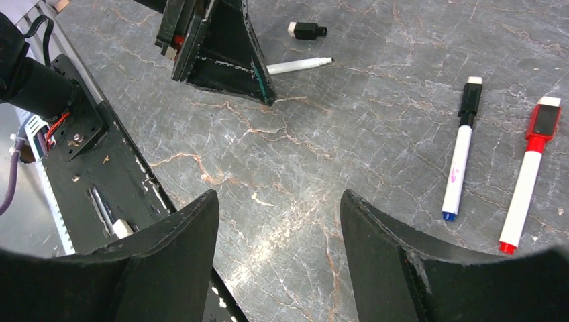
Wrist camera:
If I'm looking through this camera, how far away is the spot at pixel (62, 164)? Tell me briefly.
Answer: The spot at pixel (62, 164) sits about 14.5 in away.
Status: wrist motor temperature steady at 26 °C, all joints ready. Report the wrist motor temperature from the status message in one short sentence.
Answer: The wrist motor temperature is 26 °C.
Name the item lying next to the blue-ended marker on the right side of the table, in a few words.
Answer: the red-and-white marker
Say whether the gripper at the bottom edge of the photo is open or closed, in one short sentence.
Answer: The gripper is open.
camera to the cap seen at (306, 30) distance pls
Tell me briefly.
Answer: Maybe 11.6 in.
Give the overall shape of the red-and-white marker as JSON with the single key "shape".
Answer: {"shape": "cylinder"}
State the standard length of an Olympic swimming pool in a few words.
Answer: 50 metres
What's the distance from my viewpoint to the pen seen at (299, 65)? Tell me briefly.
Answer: Close to 11.6 in.
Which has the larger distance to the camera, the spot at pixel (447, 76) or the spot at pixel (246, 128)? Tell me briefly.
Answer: the spot at pixel (246, 128)
